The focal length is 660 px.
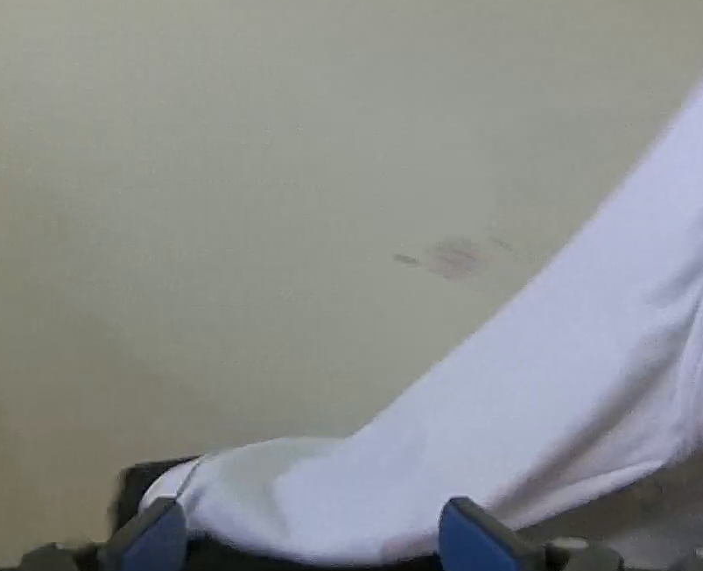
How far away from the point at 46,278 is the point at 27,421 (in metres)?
0.152

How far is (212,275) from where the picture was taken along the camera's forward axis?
59.1cm

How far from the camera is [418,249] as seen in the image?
579 mm

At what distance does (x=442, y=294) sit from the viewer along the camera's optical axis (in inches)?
22.88

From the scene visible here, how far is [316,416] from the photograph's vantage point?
59.6 cm

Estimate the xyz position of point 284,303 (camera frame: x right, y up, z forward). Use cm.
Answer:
(-6.0, -1.6, 58.9)

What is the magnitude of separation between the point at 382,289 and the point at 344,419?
0.410 ft

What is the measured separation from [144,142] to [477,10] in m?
0.332

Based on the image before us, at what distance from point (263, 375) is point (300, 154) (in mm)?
204

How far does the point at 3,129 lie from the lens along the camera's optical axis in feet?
1.941

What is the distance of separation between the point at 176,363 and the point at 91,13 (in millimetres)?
363

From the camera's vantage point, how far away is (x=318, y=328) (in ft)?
1.933

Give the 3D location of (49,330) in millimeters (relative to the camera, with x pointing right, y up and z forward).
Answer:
(-300, -40, 601)

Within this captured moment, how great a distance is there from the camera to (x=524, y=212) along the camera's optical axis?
57.1 cm

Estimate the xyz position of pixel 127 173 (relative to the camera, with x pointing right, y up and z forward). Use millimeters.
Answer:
(-210, 109, 588)

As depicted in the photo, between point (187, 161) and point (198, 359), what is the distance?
0.606 ft

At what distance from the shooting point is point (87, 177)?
590 millimetres

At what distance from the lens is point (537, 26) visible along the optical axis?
0.555 meters
